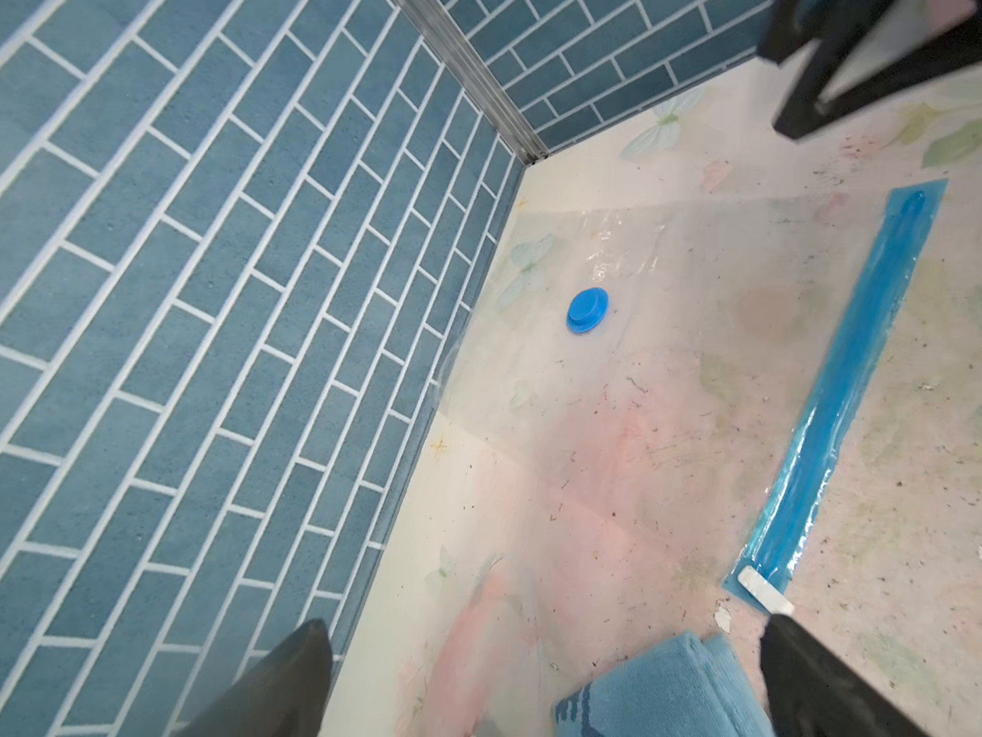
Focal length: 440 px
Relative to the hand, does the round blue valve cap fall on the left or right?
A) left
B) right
B) right
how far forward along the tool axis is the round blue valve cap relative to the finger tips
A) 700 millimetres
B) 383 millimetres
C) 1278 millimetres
B) 383 millimetres
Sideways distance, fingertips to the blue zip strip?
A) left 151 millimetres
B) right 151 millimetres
B) right 151 millimetres
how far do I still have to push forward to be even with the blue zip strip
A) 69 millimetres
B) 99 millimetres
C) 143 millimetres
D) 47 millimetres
C) 143 millimetres
